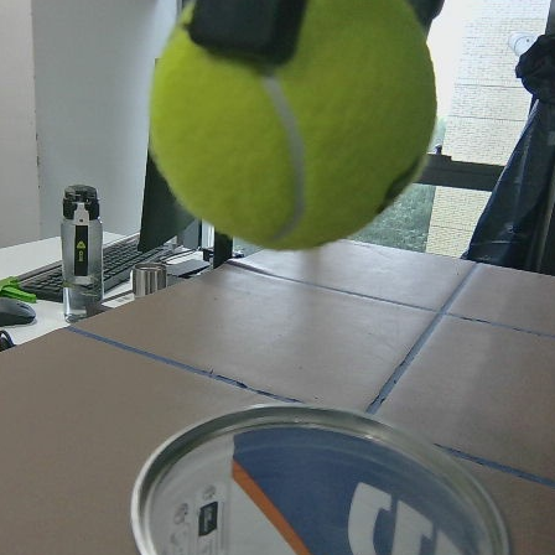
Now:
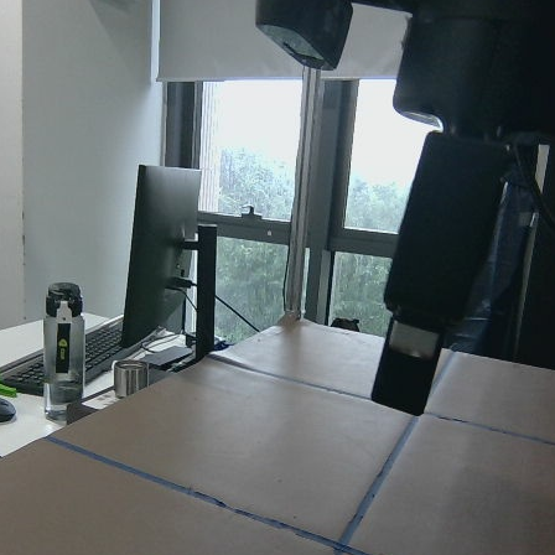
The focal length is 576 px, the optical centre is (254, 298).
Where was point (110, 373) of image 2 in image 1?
[129, 281]
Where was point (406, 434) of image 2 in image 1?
[429, 331]
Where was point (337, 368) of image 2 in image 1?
[357, 275]
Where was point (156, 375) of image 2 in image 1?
[175, 280]
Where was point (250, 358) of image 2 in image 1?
[270, 265]
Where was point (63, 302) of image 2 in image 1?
[80, 204]
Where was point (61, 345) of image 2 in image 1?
[79, 247]
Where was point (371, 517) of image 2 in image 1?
[392, 399]
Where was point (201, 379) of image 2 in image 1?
[220, 282]
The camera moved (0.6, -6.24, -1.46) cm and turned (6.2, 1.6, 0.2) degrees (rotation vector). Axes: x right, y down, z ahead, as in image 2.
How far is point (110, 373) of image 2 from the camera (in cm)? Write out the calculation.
In image 1: (129, 281)
Lens distortion: small
Corrected for the turn = (129, 281) rotated by (-6.2, -1.6, -0.2) degrees = (112, 344)
Disparity in y = 344 − 373 = -29 px
Pixels from centre = 344 − 298 = 46 px
Depth = (focal length × move down − pixels from centre × move ahead) ÷ disparity = (576 × (-6.24) − 46 × (-1.46)) ÷ (-29) = (-3594.24 − (-67.16)) ÷ (-29) = -3527.08 ÷ (-29) = 121.6 cm
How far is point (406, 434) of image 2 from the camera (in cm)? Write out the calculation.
In image 1: (429, 331)
Lens distortion: small
Corrected for the turn = (429, 331) rotated by (-6.2, -1.6, -0.2) degrees = (414, 393)
Disparity in y = 393 − 434 = -41 px
Pixels from centre = 393 − 298 = 95 px
Depth = (focal length × move down − pixels from centre × move ahead) ÷ disparity = (576 × (-6.24) − 95 × (-1.46)) ÷ (-41) = (-3594.24 − (-138.7)) ÷ (-41) = -3455.54 ÷ (-41) = 84.3 cm
